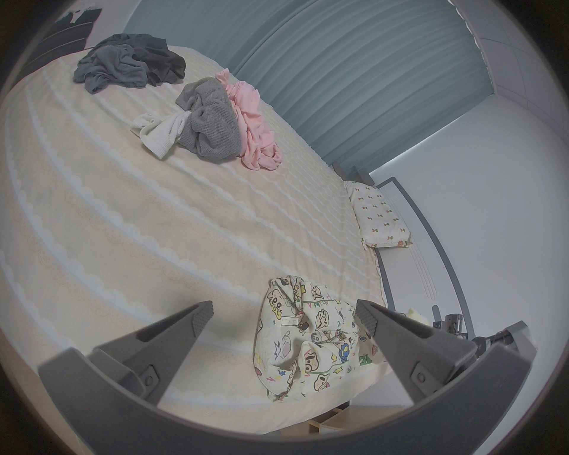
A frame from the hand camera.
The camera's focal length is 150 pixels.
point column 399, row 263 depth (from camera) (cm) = 90
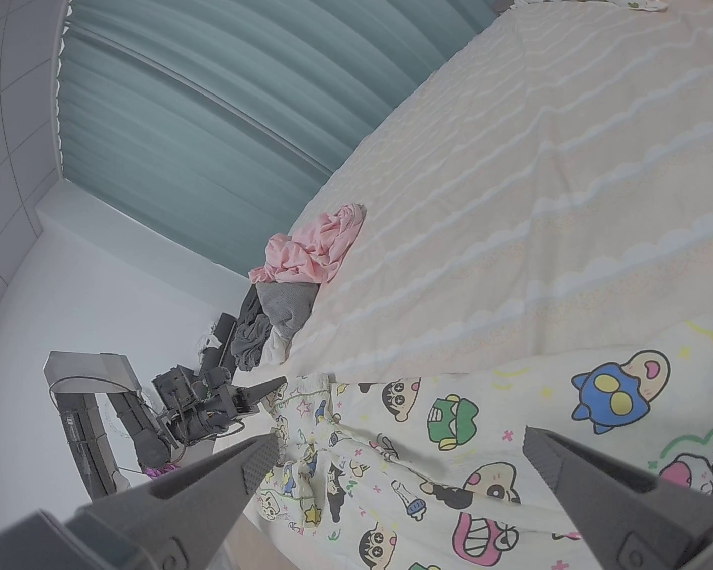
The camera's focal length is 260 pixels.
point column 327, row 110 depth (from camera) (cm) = 138
